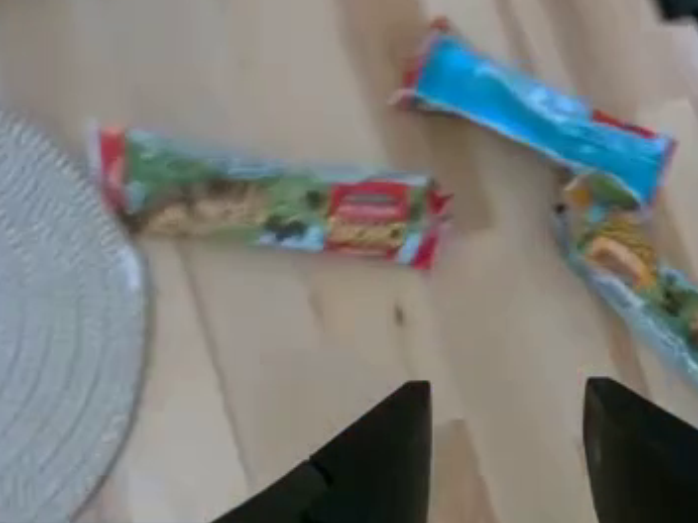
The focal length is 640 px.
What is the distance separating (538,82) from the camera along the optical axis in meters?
0.300

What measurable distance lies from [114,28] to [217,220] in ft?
0.320

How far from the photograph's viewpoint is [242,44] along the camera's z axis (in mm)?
291

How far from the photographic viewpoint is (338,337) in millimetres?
268

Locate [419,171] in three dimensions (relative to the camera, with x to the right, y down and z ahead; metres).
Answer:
(0.032, -0.040, 0.286)

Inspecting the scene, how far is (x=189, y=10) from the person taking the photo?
29.2 centimetres

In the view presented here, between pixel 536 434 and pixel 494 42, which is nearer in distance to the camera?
pixel 536 434

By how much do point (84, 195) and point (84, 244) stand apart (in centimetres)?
1.9

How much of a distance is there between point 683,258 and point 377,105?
0.526 feet

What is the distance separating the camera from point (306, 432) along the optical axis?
259mm

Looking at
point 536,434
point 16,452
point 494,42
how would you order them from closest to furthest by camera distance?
point 16,452 < point 536,434 < point 494,42

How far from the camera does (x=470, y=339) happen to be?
0.271m

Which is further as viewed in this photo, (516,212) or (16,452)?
(516,212)

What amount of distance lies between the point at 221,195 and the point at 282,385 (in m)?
0.078

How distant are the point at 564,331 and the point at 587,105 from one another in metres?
0.111

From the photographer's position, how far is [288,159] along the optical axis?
0.925 ft

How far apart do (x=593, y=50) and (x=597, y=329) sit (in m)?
0.138

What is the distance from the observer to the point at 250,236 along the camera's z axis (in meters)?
0.259

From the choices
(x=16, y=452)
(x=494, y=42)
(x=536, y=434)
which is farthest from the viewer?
(x=494, y=42)

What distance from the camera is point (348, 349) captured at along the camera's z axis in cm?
26.7

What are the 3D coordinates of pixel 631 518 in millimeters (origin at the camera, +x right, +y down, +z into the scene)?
(37, 34, 78)

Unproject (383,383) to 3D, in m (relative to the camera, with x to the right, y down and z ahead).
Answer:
(0.015, 0.050, 0.265)

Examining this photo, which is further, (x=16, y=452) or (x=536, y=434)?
(x=536, y=434)
